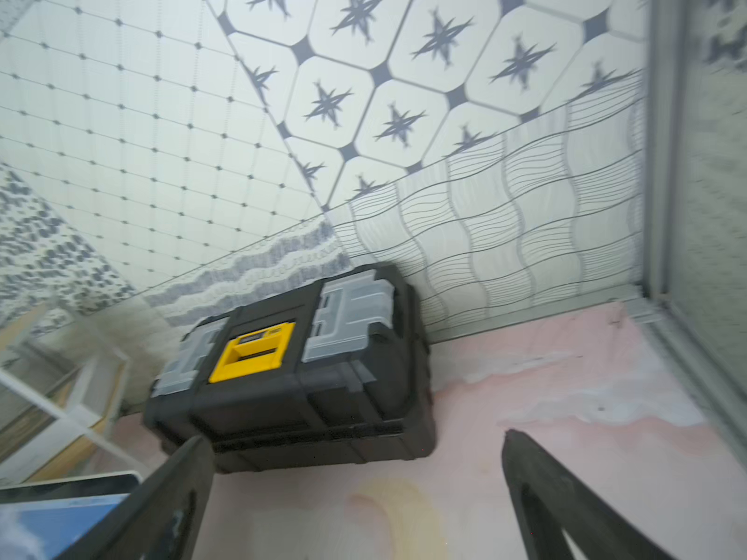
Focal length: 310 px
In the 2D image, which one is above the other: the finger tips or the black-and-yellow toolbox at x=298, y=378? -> the black-and-yellow toolbox at x=298, y=378
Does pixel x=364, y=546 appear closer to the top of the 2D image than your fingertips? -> no
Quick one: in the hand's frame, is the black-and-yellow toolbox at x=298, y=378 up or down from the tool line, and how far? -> 16.6cm down
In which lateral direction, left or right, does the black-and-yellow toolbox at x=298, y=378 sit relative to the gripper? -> left
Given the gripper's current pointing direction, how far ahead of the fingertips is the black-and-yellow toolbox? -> about 20.2cm
